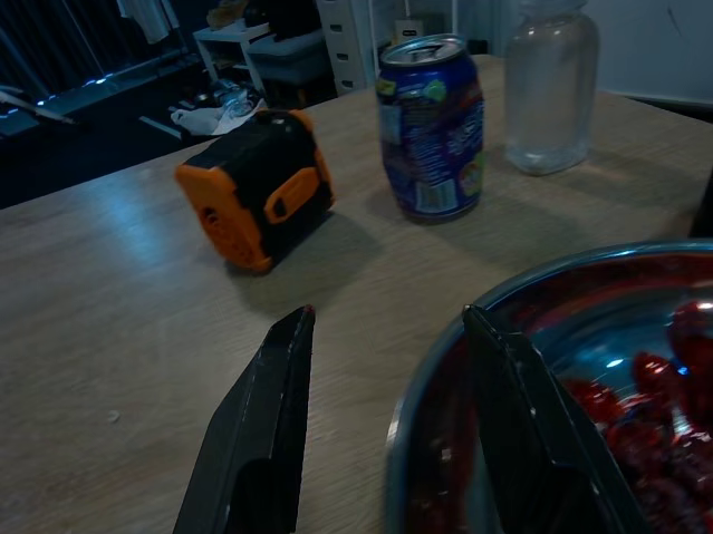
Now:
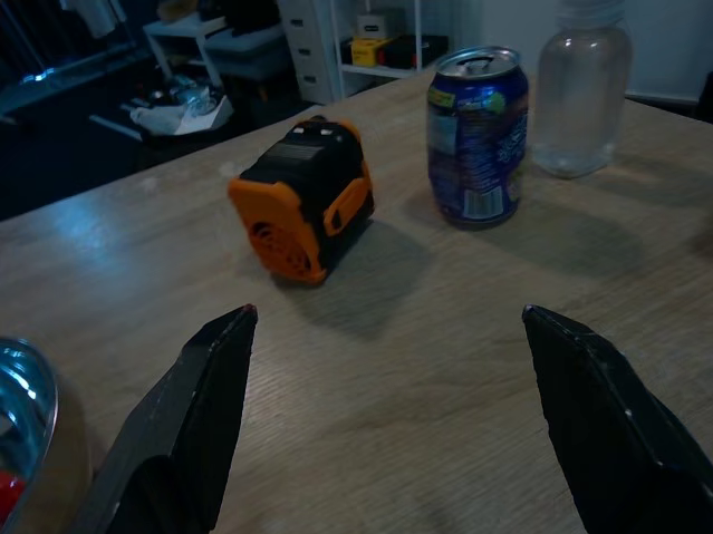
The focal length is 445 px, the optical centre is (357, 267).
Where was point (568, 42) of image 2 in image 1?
[531, 31]
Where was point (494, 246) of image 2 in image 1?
[443, 241]
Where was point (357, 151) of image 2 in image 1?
[308, 140]
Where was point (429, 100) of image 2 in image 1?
[376, 90]
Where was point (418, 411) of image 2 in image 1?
[321, 399]
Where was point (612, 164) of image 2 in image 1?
[586, 161]
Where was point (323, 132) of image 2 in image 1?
[274, 121]
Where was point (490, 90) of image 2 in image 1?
[431, 77]
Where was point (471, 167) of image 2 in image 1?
[420, 159]
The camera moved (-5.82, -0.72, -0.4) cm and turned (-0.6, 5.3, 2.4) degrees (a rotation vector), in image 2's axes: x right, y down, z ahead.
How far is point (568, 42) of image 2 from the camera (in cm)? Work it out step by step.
In image 1: (531, 31)
Lens distortion: small
Without the rotation = (531, 31) rotated by (0.6, -5.3, -2.4) degrees = (476, 26)
Parallax in x = 476 - 568 = -92 px
Pixels from centre = 476 - 357 = 119 px
Depth = (focal length * move right - pixels from centre * move ahead) / parallax = (445 * (-5.82) - 119 * (-0.4)) / (-92) = (-2589.9 - (-47.6)) / (-92) = -2542.3 / (-92) = 27.6 cm
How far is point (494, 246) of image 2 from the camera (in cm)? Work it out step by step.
In image 1: (443, 241)
Lens distortion: small
Without the rotation = (443, 241) rotated by (0.6, -5.3, -2.4) degrees = (400, 234)
Parallax in x = 400 - 494 = -94 px
Pixels from centre = 400 - 357 = 43 px
Depth = (focal length * move right - pixels from centre * move ahead) / parallax = (445 * (-5.82) - 43 * (-0.4)) / (-94) = (-2589.9 - (-17.2)) / (-94) = -2572.7 / (-94) = 27.4 cm
